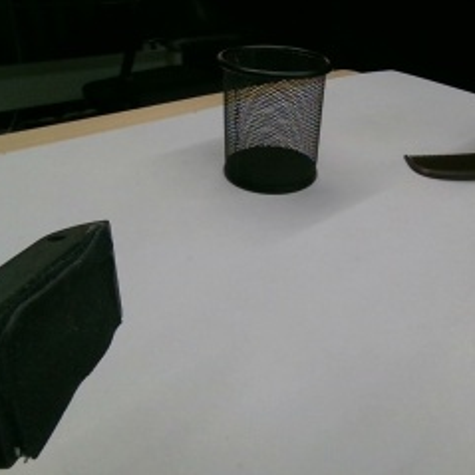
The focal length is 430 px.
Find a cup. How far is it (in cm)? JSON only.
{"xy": [275, 74], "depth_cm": 29.8}
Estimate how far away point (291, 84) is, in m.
0.308
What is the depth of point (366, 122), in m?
0.516
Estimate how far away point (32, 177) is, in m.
0.354
